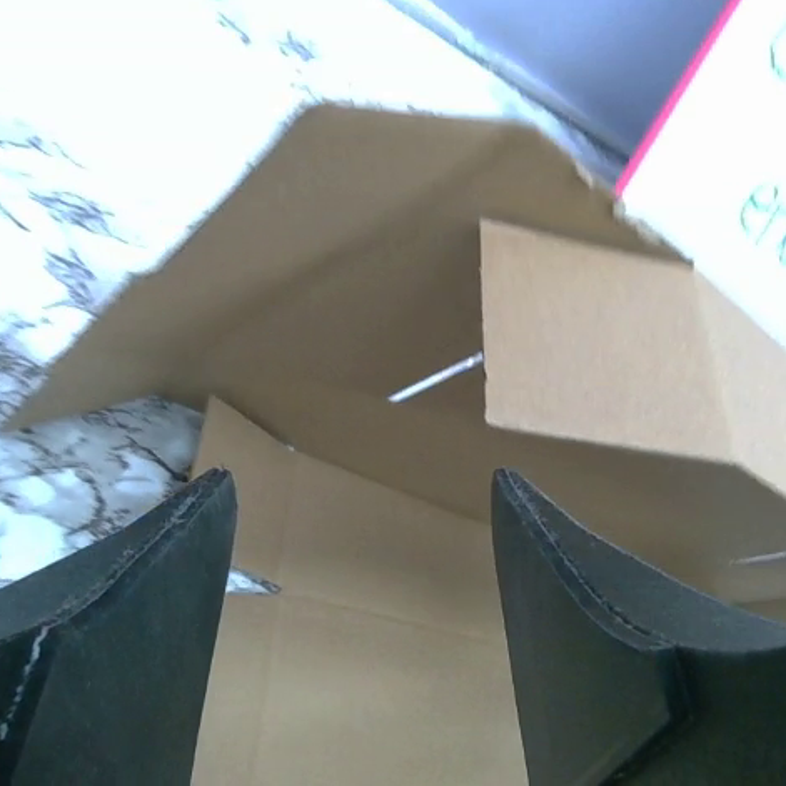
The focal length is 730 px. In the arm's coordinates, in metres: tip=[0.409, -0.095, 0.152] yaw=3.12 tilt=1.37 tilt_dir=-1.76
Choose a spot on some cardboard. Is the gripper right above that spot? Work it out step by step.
Cardboard: pixel (416, 244)
Where the gripper would land: (109, 581)
Error right in the image: about 0.014 m
Error up in the image: about 0.066 m
Image right, in the arm's axes = (cos(yaw), sin(yaw)) = (cos(3.12), sin(3.12)) = (-1.000, 0.022)
Image up, in the arm's axes = (-sin(yaw), cos(yaw)) = (-0.022, -1.000)
Move = error right * image right + error up * image up = 0.014 * (-1.000, 0.022) + 0.066 * (-0.022, -1.000) = (-0.015, -0.066) m
Target = tip + move = (0.409, -0.095) + (-0.015, -0.066) = (0.394, -0.161) m
Distance to move = sqrt((-0.015)^2 + (-0.066)^2) = 0.068 m
Lined up (within 0.02 m)? 0.068 >= 0.02, so no
